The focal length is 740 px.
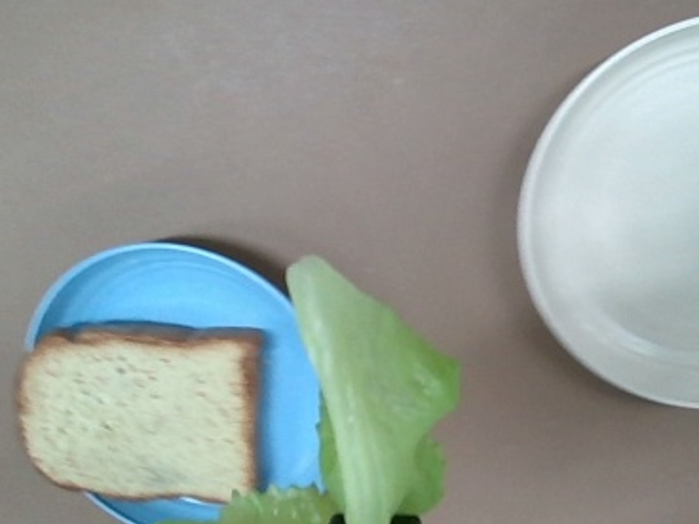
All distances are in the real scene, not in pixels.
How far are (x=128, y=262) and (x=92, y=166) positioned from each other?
0.061m

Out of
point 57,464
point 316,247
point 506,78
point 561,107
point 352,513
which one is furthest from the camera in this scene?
point 57,464

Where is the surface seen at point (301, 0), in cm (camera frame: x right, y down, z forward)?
(-2.4, -13.6, 39.2)

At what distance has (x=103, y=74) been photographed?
431 millimetres

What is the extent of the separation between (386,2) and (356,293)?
0.252 metres

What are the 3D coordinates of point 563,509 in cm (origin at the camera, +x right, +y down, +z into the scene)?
(13.1, 15.2, 43.3)

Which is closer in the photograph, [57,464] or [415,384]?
[415,384]

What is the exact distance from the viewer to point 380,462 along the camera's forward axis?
151mm

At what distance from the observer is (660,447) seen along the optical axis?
0.407m

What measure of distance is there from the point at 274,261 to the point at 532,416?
0.177 meters

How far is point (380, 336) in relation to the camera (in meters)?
0.168

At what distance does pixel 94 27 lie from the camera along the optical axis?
1.394 feet

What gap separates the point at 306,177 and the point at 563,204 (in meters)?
0.142

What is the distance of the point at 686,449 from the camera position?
404mm

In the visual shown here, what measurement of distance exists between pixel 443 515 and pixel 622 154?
247 millimetres

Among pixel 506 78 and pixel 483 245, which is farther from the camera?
pixel 483 245

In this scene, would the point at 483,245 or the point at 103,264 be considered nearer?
the point at 483,245

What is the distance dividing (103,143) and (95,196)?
0.107ft

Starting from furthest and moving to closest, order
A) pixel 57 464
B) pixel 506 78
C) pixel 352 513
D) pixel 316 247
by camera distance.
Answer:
1. pixel 57 464
2. pixel 316 247
3. pixel 506 78
4. pixel 352 513

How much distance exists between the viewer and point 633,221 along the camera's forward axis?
36.9cm

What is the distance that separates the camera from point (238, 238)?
438mm

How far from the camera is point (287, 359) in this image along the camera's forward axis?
44.4 cm

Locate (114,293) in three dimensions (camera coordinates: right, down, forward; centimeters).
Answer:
(-13.9, 1.9, 45.3)
